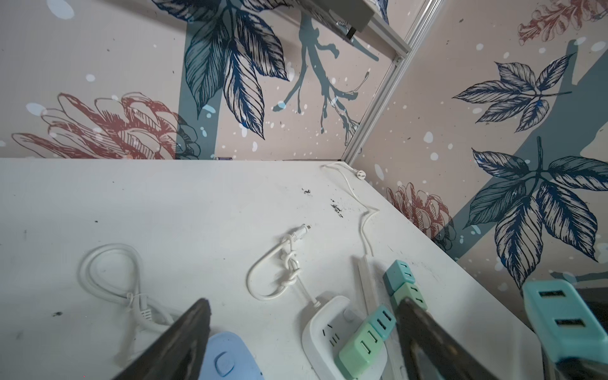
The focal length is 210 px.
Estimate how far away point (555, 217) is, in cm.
51.5
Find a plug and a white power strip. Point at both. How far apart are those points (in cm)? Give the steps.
Plug: at (397, 275), depth: about 36.6 cm
White power strip: at (334, 323), depth: about 29.1 cm
Offset in the image plane: about 12.4 cm
Depth offset = 36.6 - 29.1 = 7.5 cm
Straight-line distance = sqrt(offset in the image plane^2 + depth offset^2) = sqrt(12.4^2 + 7.5^2) = 14.5 cm
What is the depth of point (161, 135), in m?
0.446
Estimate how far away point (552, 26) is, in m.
0.487
